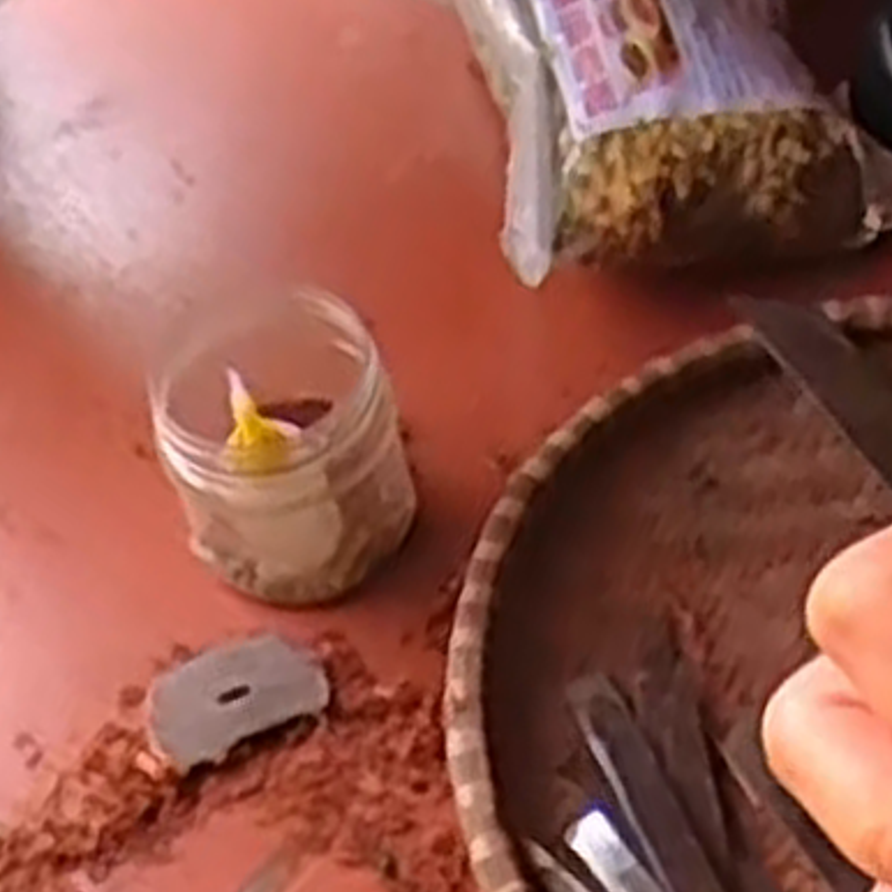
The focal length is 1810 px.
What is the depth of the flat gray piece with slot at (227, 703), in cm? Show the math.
Edges: (151, 739), (319, 658)
Actual span ≈ 6.0 cm
Span in the image = √((319 - 151)² + (739 - 658)²) = 187 px
Distance = focal length · actual span / span in the image = 1810 · 6.0 / 187 = 58.1 cm
